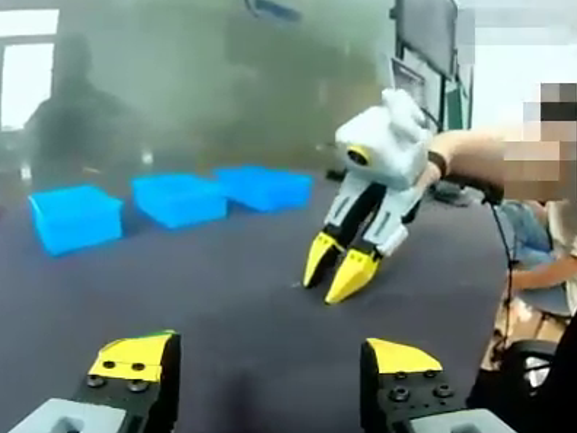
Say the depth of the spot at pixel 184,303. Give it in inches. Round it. 10 inches.
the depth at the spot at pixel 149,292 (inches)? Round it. 11 inches.
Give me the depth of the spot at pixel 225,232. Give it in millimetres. 445 millimetres.
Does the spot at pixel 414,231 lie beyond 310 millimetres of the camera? Yep.
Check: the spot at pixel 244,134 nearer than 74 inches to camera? Yep.
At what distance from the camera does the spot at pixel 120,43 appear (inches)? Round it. 21 inches.
